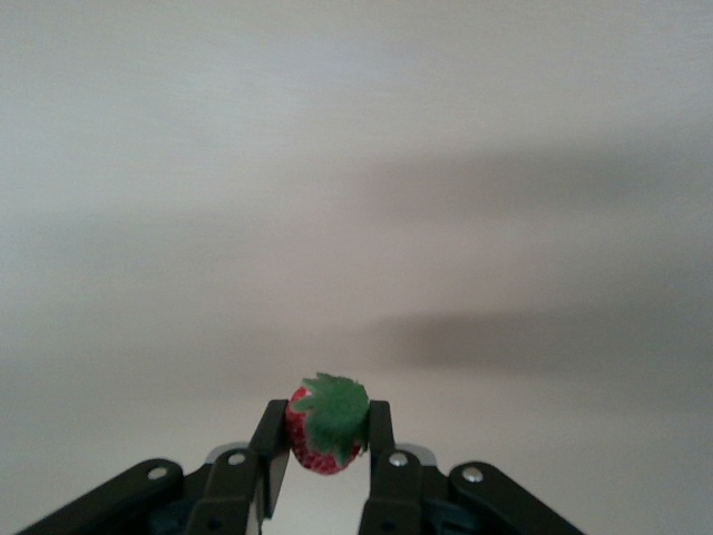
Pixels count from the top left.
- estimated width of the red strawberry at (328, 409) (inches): 1
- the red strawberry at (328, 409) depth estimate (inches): 5
